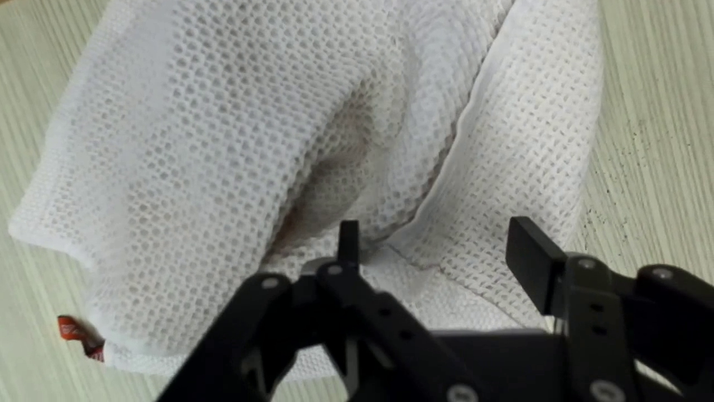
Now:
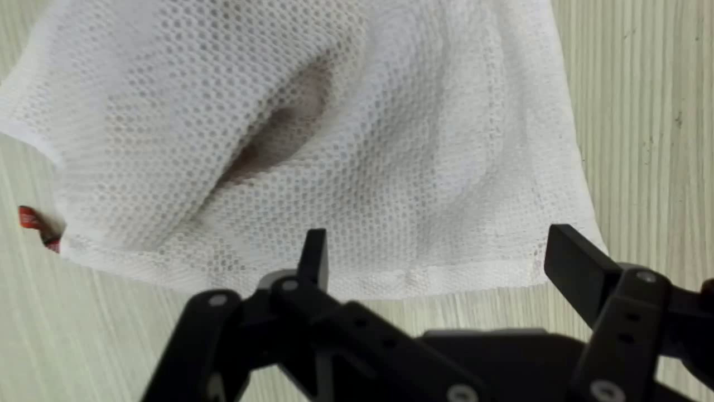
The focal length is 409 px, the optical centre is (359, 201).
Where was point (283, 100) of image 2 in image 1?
[323, 151]
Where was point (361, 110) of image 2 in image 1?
[419, 145]
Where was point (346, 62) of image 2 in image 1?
[385, 91]
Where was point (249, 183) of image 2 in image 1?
[298, 253]
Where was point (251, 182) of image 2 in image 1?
[301, 251]
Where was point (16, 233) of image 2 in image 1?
[61, 348]
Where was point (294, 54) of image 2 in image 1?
[325, 95]
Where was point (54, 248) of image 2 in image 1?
[99, 357]
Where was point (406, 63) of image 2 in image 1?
[461, 78]
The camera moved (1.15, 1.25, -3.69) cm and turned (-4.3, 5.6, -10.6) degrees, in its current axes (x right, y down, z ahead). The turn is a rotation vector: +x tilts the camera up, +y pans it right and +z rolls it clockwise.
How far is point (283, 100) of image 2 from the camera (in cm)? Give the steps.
In image 1: (323, 151)
Lens distortion: small
With the camera's turn undone = (323, 151) rotated by (4.3, -5.6, 10.6) degrees = (295, 109)
Parallax in x = 295 − 283 = 12 px
Pixels from centre = 295 − 359 = -64 px
Depth = (focal length × move right − pixels from centre × move ahead) / parallax = (409 × 1.15 − (-64) × (-3.69)) / 12 = (470.35 − 236.16) / 12 = 234.19 / 12 = 19.5 cm
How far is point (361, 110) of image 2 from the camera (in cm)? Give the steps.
In image 1: (419, 145)
Lens distortion: small
With the camera's turn undone = (419, 145) rotated by (4.3, -5.6, 10.6) degrees = (391, 123)
Parallax in x = 391 − 361 = 30 px
Pixels from centre = 391 − 359 = 32 px
Depth = (focal length × move right − pixels from centre × move ahead) / parallax = (409 × 1.15 − 32 × (-3.69)) / 30 = (470.35 − (-118.08)) / 30 = 588.43 / 30 = 19.6 cm
